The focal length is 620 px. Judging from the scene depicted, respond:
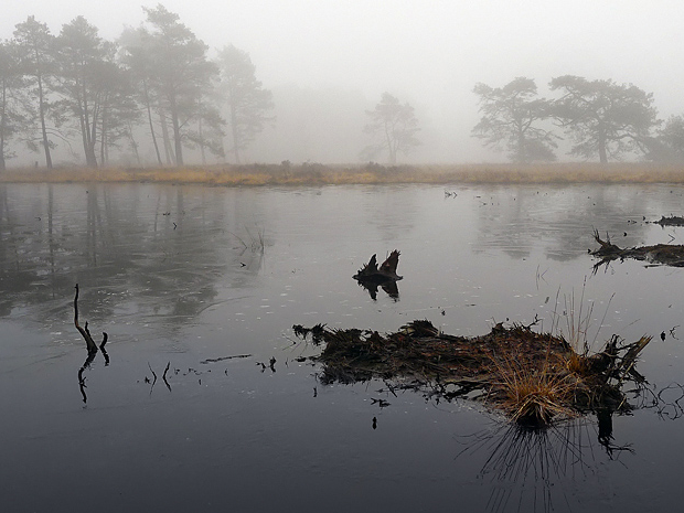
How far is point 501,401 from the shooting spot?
5.90 metres

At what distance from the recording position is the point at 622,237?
51.6 feet

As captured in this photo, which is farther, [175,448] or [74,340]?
[74,340]

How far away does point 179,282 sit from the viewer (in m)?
11.3

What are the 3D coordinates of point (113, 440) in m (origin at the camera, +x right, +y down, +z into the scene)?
(-1.94, 1.57, 5.43)

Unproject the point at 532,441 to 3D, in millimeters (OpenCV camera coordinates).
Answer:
(1616, 1574, 5201)

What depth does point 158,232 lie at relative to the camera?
1795cm

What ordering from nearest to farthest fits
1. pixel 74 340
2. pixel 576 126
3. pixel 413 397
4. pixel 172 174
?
pixel 413 397
pixel 74 340
pixel 172 174
pixel 576 126

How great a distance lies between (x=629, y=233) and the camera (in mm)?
16608

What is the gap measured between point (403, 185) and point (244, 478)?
34.2m

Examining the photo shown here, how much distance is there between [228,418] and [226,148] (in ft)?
241

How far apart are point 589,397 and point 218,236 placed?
12674 millimetres

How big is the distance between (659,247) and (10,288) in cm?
1269

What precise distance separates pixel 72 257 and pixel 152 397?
8.87 meters

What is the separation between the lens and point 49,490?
467 cm

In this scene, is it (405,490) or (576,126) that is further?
(576,126)

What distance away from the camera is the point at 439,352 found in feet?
22.1

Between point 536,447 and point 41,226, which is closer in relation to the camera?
point 536,447

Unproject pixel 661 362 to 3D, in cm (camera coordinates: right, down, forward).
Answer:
(364, 121, 690)

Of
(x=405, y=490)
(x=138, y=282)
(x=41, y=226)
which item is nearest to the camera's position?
(x=405, y=490)

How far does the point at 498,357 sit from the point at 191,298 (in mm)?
5520

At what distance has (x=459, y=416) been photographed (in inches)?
224

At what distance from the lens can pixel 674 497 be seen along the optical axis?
4.30 m
